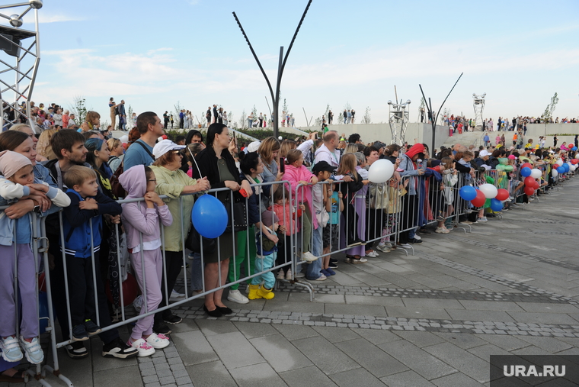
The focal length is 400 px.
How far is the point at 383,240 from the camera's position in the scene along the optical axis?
7121 mm

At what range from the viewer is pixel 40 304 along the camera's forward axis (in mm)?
3115

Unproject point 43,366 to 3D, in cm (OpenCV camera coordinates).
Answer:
(-190, 134, 314)

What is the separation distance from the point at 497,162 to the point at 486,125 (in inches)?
1853

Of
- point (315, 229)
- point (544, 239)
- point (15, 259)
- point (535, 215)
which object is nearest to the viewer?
point (15, 259)

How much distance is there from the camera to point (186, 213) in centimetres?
390

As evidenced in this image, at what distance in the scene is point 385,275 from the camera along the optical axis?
5754 mm

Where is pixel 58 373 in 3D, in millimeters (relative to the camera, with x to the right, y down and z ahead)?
(-1710, 1330, 2994)

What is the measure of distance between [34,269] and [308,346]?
2.27 m

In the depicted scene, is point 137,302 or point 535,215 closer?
point 137,302

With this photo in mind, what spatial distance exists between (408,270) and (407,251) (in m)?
1.07

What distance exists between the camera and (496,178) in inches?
423

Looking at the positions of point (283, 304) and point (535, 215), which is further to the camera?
point (535, 215)

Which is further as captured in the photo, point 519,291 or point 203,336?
point 519,291

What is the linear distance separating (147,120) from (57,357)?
230cm

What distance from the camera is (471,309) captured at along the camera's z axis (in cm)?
458

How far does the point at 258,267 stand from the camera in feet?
15.4

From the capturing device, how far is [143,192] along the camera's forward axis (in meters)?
3.46

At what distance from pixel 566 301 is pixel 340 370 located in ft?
11.2

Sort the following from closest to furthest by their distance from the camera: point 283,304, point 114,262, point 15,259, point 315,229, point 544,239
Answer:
1. point 15,259
2. point 114,262
3. point 283,304
4. point 315,229
5. point 544,239

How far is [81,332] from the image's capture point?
123 inches

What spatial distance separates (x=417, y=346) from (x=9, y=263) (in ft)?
10.9

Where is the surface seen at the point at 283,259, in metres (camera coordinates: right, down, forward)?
(-0.07, 0.83, 5.13)
